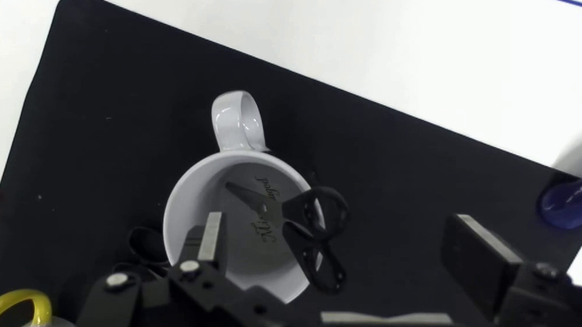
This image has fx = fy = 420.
The mat at (122,104) is how far from the spot at (242,126)? Around 15.2cm.
The spot at (402,124) is how far from the spot at (338,11)? Around 9.5cm.
The spot at (165,260) is how far from the spot at (334,62)? Around 20.4cm.
The spot at (304,260) is how far from the spot at (437,220)? Around 14.8cm.
